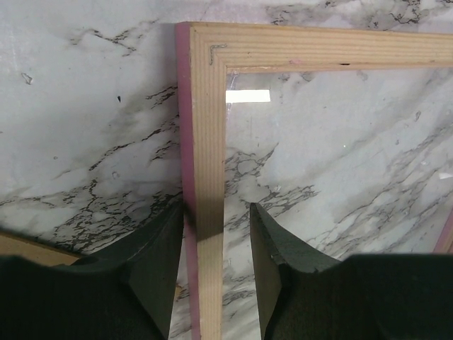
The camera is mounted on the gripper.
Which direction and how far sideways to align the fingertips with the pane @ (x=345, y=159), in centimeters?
right 8.9 centimeters
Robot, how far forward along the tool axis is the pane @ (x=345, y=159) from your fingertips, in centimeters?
5.3 centimeters
